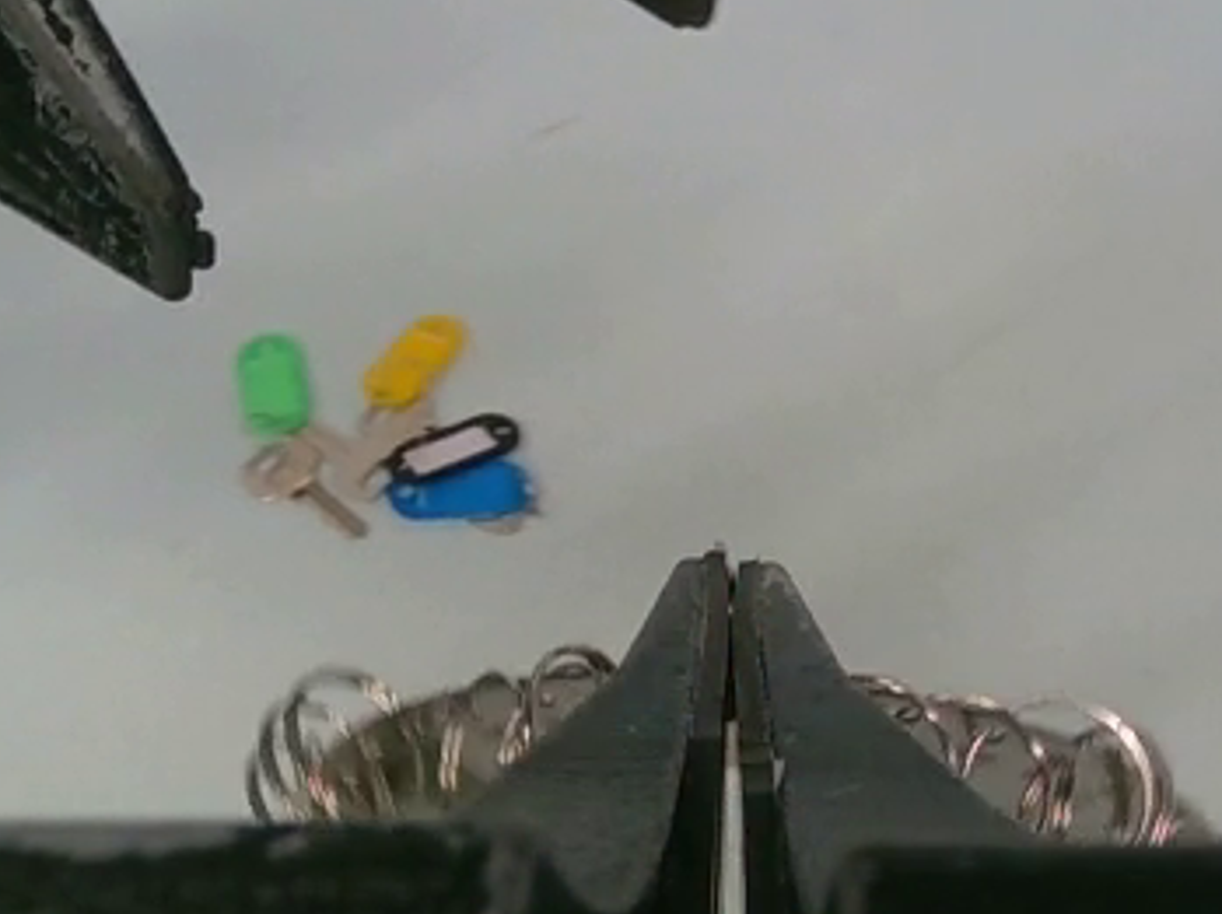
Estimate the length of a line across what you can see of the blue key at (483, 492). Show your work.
Physical size ≈ 4.6 cm
Endpoints: (397, 511), (531, 482)
Apparent size = sqrt((531 - 397)^2 + (511 - 482)^2) = 137 px
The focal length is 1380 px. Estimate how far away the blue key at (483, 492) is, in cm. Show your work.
Depth = focal length * physical size / apparent size = 1380 * 4.6 / 137 = 46.3 cm
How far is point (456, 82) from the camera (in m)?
0.60
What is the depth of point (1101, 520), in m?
0.48
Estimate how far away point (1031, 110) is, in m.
0.61
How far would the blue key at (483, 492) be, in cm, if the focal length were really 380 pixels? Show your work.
Depth = focal length * physical size / apparent size = 380 * 4.6 / 137 = 12.8 cm
